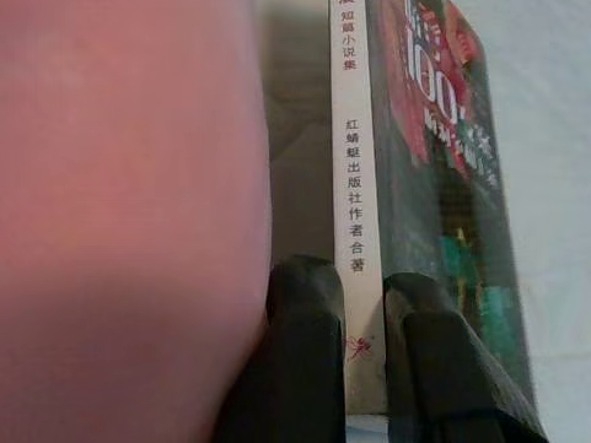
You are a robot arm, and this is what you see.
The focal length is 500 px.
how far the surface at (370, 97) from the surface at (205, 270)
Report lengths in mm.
77
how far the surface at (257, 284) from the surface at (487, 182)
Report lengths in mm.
175
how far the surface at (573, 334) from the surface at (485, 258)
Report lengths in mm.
59
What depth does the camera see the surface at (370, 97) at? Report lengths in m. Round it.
0.13
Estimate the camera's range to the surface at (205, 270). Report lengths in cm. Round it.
7
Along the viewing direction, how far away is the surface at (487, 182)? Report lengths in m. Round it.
0.22
